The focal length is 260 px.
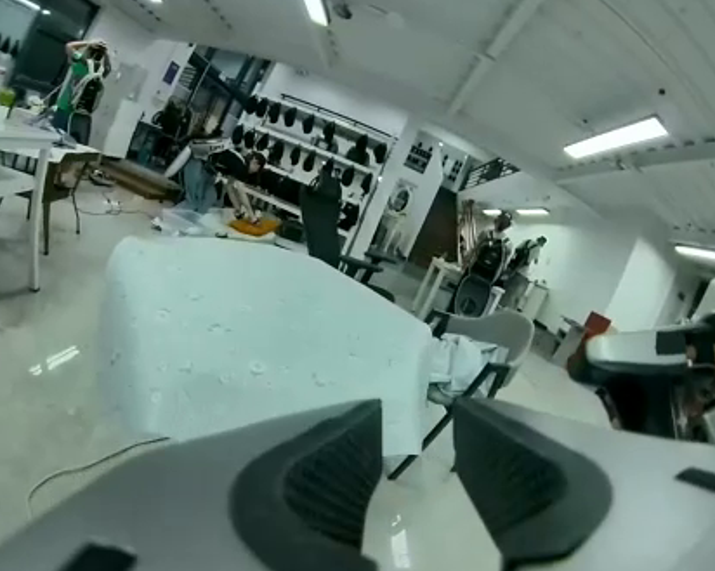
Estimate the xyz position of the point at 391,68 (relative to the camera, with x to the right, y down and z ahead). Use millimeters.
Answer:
(321, -2901, 2850)

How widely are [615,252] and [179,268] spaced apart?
493.9 cm

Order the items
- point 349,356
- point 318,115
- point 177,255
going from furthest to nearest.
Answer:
1. point 318,115
2. point 177,255
3. point 349,356

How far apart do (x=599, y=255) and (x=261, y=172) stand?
17.429ft

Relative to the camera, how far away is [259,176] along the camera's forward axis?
3233mm

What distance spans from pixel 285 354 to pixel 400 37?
10.978ft

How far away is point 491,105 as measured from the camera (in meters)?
2.56

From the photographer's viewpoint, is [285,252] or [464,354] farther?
[464,354]

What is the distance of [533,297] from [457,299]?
114.01 inches

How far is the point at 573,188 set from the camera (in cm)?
318.1

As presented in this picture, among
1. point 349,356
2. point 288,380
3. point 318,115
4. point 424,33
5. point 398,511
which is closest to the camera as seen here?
point 288,380

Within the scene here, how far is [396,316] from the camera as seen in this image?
661 millimetres

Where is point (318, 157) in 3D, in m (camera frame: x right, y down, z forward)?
(-0.528, -1.583, 3.086)

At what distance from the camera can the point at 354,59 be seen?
3.00 metres

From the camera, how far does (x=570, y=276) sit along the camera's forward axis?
12.175 feet

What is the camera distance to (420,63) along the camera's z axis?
8.082ft

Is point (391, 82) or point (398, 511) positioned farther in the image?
point (391, 82)

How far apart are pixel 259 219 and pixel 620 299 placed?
5.24 meters

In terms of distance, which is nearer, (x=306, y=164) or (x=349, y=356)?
(x=349, y=356)

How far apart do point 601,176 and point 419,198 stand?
153.41 inches

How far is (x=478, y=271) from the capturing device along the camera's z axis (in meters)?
2.48

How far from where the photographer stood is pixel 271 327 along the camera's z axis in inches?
16.29

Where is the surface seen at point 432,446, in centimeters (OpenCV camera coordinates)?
(35.3, 83.5, 118.2)
